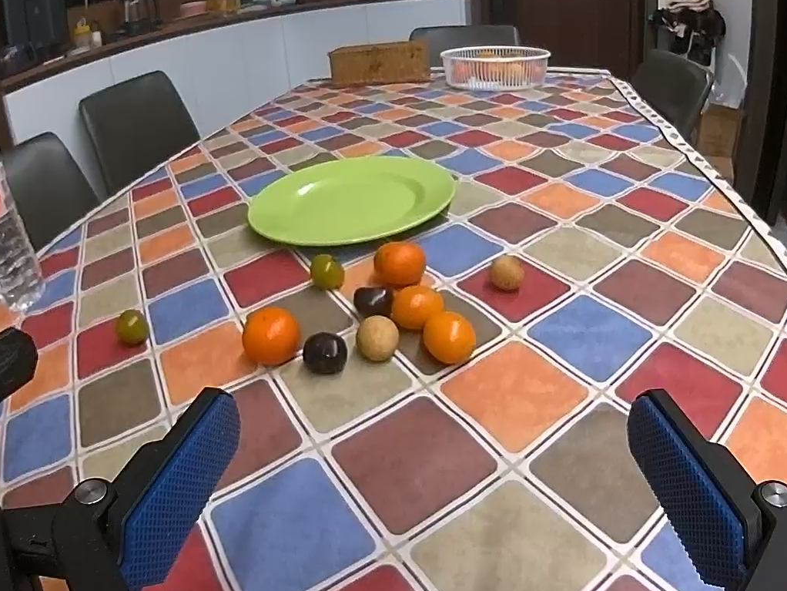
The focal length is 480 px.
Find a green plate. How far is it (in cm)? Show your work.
Pixel: (351, 200)
Opposite edges: (248, 210), (454, 191)
Apparent size = sqrt((454 - 248)^2 + (210 - 191)^2) = 207 px
Physical size: about 21.8 cm
Distance = focal length * physical size / apparent size = 480 * 21.8 / 207 = 50.6 cm
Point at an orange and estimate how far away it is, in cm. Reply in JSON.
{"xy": [270, 336], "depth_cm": 28.8}
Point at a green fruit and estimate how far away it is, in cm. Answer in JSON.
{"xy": [326, 270], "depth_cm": 36.6}
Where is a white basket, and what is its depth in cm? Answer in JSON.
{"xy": [471, 68], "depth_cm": 100.0}
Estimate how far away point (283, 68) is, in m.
2.094
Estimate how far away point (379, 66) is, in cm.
113.5
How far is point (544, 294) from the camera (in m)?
0.355
